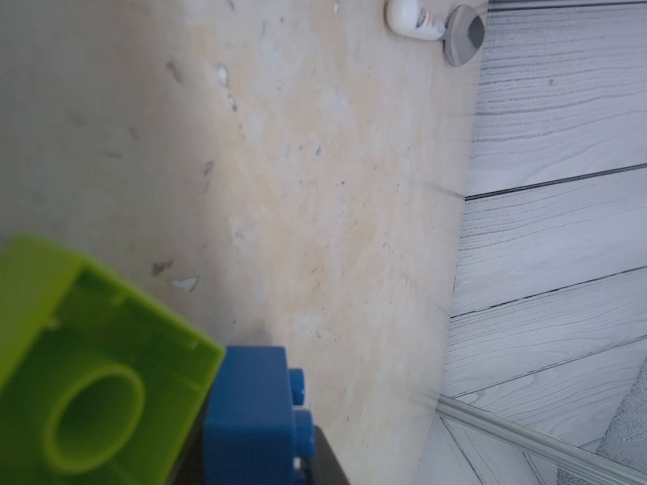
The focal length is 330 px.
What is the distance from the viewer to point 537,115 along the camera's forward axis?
0.493 metres

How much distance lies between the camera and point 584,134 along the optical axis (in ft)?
1.616

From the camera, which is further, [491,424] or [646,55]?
[491,424]

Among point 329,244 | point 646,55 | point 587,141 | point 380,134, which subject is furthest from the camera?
point 587,141

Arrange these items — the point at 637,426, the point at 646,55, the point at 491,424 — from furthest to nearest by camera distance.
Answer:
the point at 491,424 → the point at 637,426 → the point at 646,55

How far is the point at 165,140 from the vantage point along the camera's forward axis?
0.062 meters

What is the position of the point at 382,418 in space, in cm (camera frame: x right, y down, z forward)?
(4.4, 13.2, 27.3)

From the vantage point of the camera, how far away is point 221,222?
79mm

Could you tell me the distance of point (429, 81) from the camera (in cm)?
22.7

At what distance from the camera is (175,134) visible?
64 millimetres

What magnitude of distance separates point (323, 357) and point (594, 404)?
710 millimetres

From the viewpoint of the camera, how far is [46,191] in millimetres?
44

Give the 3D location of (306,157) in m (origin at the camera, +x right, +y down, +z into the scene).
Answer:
(-0.007, -0.026, 0.111)

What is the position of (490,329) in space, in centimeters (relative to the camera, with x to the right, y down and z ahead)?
(29.1, 14.8, 65.5)

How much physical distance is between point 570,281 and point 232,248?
0.631 meters

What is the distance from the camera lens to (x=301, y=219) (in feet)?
0.376

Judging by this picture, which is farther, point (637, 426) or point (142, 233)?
point (637, 426)

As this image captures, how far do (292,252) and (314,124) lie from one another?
4.1cm

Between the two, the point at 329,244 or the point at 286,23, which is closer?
the point at 286,23

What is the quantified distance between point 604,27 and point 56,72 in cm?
56.9

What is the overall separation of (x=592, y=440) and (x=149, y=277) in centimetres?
86.7

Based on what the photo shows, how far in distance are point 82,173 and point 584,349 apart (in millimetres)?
748

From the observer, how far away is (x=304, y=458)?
0.074 meters
